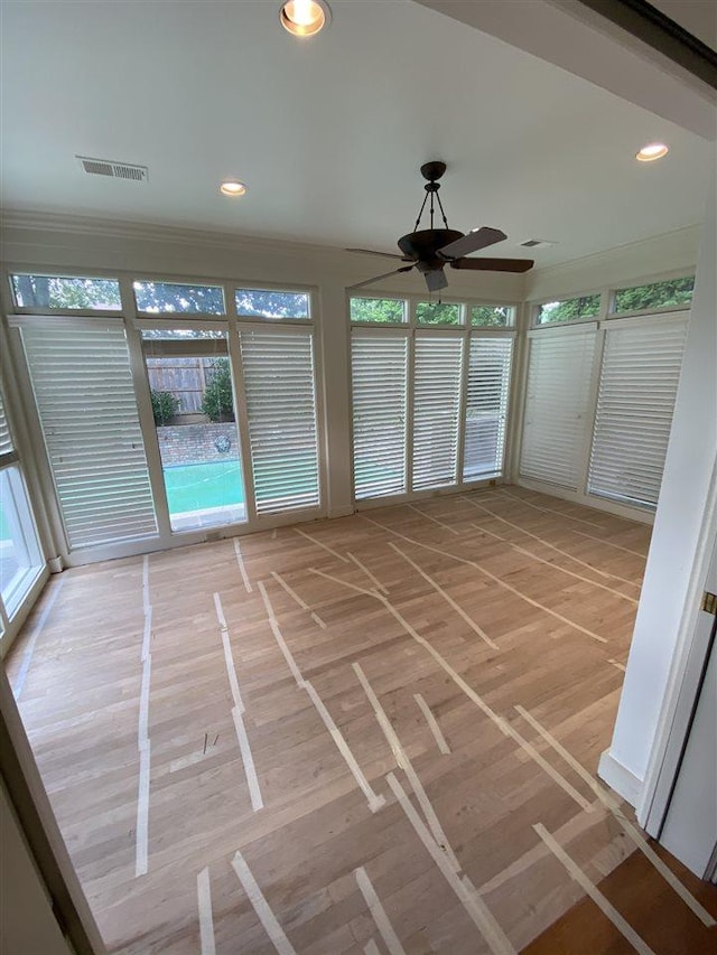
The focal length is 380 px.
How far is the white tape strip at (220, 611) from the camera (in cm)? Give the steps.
Edges: (215, 593), (224, 630)
Real size: about 27.8 cm
Size in pixels = sqrt((224 - 215)^2 + (630 - 593)^2) = 38 px
Distance from the camera = focal length * real size / size in pixels = 380 * 27.8 / 38 = 278.0 cm
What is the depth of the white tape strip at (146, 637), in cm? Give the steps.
Edges: (149, 606), (145, 661)
Real size: about 37.4 cm
Size in pixels = sqrt((149 - 145)^2 + (661 - 606)^2) = 55 px
Distance from the camera = focal length * real size / size in pixels = 380 * 37.4 / 55 = 258.4 cm
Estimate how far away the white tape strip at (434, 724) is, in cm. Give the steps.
Edges: (418, 693), (447, 754)
Real size: about 32.7 cm
Size in pixels = sqrt((447 - 418)^2 + (754 - 693)^2) = 68 px
Distance from the camera = focal length * real size / size in pixels = 380 * 32.7 / 68 = 182.7 cm
